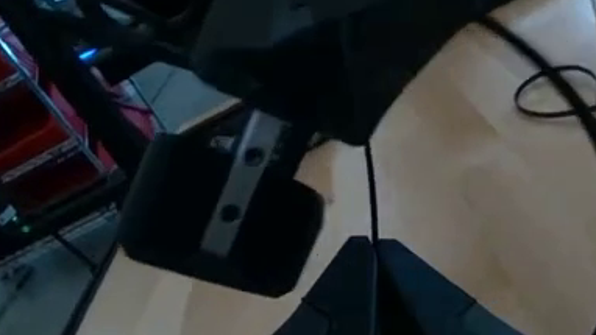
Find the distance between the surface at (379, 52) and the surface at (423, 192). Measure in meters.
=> 0.237
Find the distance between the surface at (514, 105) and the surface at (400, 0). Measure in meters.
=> 0.300
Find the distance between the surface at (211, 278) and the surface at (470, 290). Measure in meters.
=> 0.152
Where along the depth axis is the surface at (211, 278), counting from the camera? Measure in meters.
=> 0.170
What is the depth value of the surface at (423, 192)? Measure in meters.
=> 0.348
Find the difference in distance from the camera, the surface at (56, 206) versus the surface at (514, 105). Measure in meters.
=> 0.333
